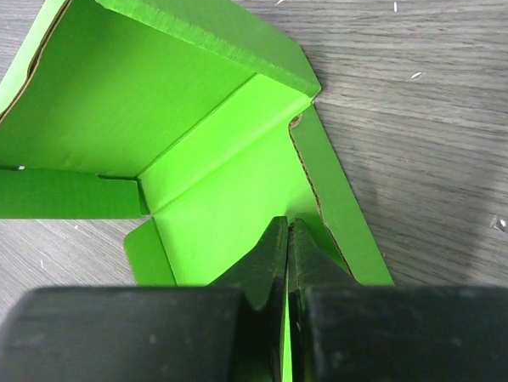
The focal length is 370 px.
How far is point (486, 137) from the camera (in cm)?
10.2
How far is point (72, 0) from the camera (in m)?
0.083
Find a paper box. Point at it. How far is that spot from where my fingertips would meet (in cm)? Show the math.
Where the fingertips would meet: at (287, 227), depth ≈ 14.9 cm
Paper box: at (149, 120), depth ≈ 15.3 cm
Ahead = object depth − fingertip depth = 15.3 − 14.9 = 0.4 cm
Right of the fingertips ≈ -5.7 cm
Down from the fingertips ≈ -4.4 cm
Straight-line distance = √(ahead² + right² + down²) = √(0.4² + (-5.7)² + (-4.4)²) = 7.2 cm
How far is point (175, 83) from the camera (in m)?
0.136
